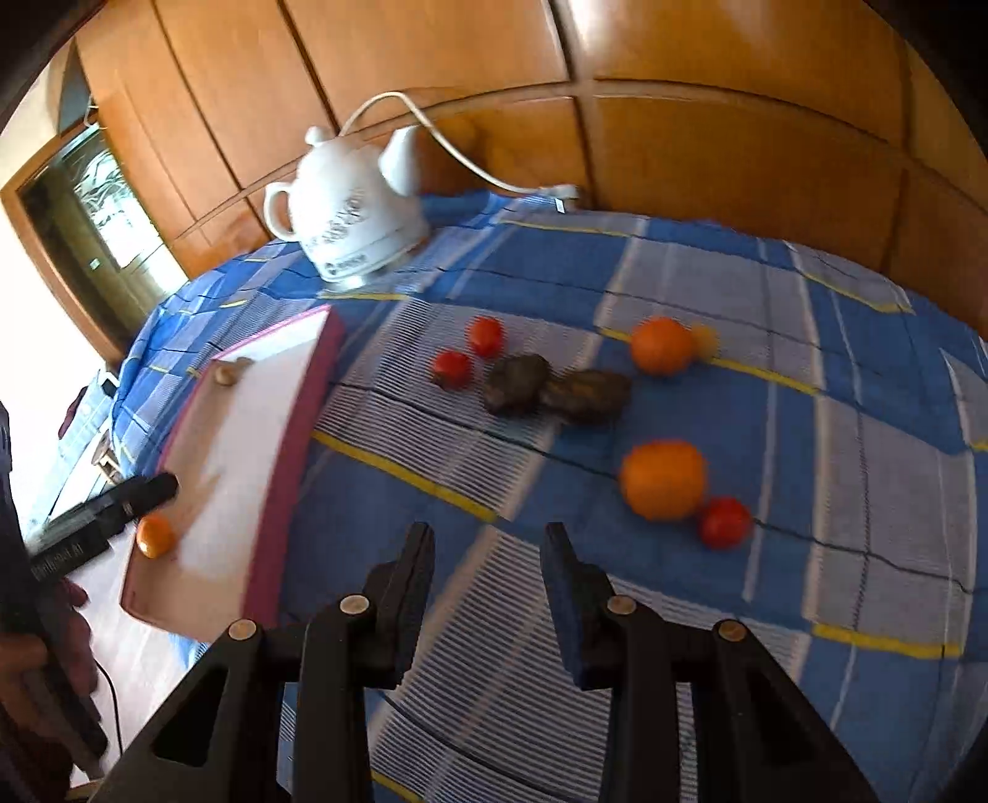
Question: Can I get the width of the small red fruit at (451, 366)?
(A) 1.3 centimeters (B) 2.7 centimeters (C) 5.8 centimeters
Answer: B

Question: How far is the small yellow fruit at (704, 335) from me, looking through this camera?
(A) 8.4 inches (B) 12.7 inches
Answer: A

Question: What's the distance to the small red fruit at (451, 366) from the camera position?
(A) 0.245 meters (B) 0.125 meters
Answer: A

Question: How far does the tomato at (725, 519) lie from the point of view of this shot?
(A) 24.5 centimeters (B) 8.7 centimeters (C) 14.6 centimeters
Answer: C

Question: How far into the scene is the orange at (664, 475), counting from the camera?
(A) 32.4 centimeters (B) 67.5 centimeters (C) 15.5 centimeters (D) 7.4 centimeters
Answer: C

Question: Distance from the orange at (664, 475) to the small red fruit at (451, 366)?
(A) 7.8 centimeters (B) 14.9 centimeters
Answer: B

